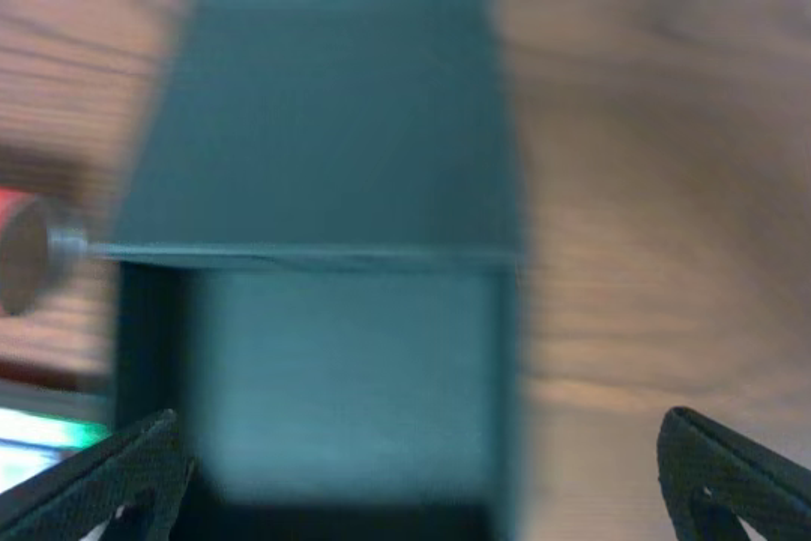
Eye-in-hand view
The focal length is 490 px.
the box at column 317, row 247 offset from the fingertips along pointing direction: 137 mm.
sideways alignment to the box: 45 mm left.
